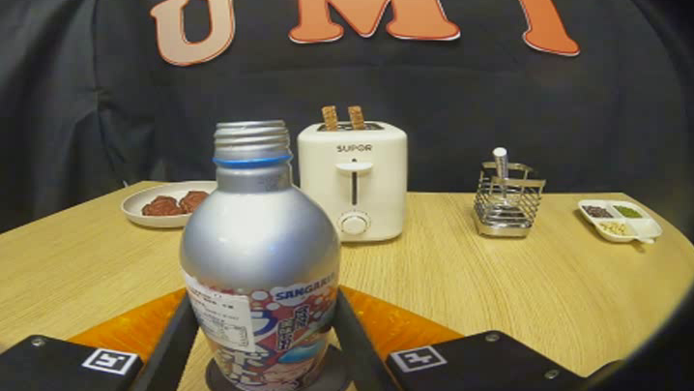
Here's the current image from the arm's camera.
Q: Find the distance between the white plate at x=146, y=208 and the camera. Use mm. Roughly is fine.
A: 462 millimetres
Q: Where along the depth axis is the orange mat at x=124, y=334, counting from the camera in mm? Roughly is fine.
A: 84 millimetres
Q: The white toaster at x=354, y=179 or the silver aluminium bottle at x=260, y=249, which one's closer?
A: The silver aluminium bottle
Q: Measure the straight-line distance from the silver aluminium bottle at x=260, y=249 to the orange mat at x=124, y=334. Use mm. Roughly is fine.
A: 66 millimetres
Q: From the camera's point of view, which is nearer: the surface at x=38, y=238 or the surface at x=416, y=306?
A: The surface at x=416, y=306
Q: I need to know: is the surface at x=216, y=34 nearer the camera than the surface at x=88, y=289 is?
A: No
